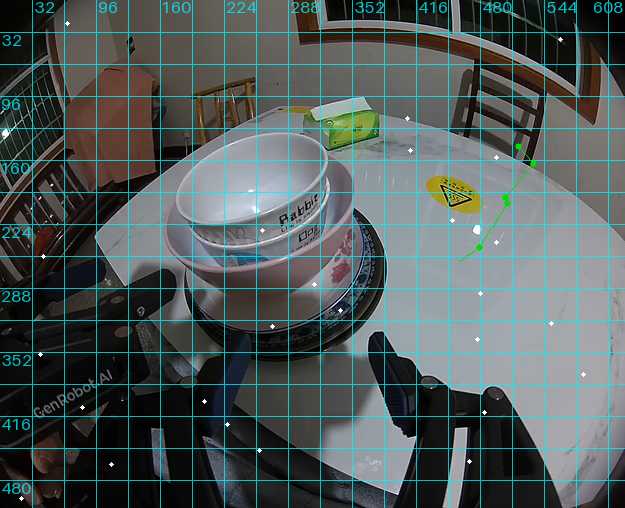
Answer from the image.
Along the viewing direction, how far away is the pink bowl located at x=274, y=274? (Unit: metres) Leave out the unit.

0.135

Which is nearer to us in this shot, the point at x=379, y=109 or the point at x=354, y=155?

point at x=354, y=155

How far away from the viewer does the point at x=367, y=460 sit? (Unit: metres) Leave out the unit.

0.133

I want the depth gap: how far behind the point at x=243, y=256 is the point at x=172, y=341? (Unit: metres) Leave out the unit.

0.064

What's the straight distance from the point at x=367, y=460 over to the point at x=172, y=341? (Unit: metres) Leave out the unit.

0.210

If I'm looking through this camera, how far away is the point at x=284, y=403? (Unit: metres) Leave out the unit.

0.169

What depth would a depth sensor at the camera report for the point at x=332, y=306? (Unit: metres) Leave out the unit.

0.173

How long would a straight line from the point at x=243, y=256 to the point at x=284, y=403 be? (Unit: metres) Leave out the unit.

0.119

